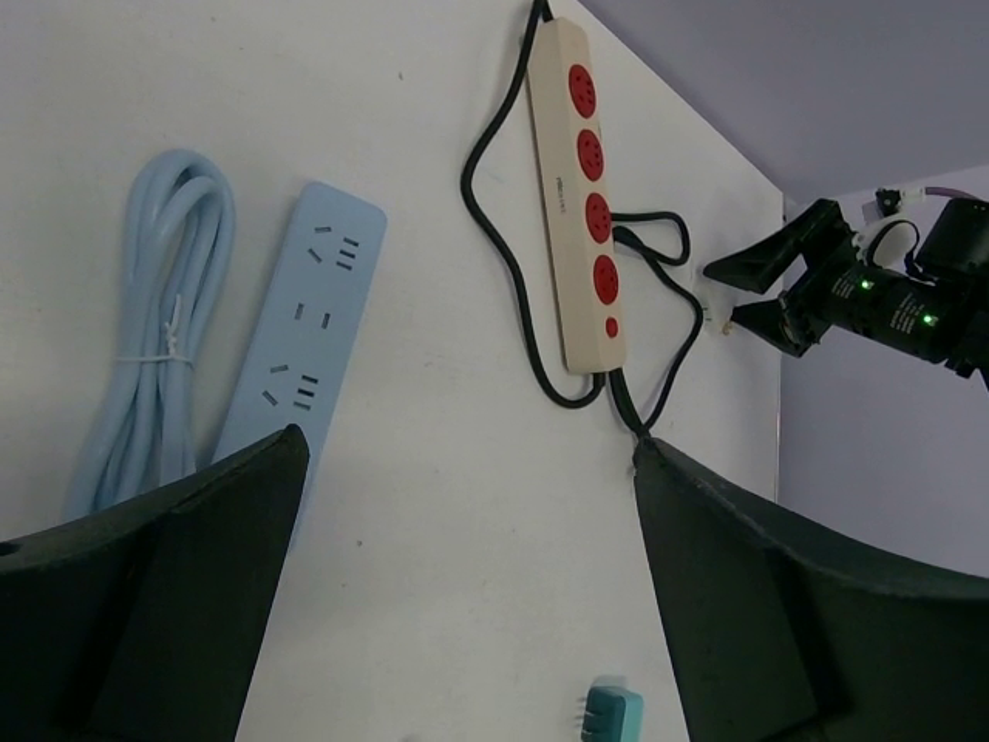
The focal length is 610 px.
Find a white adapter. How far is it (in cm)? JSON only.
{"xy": [561, 81], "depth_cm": 41.4}
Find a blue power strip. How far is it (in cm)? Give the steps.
Position in the image: (294, 370)
Edge pixels: (258, 318), (351, 348)
Size in pixels = √((351 − 258)² + (348 − 318)²) = 98 px
Physical size ≈ 4.3 cm
Distance = focal length × physical size / size in pixels = 610 × 4.3 / 98 = 26.8 cm
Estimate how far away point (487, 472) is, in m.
0.399
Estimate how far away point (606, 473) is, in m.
0.493
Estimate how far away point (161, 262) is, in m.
0.226
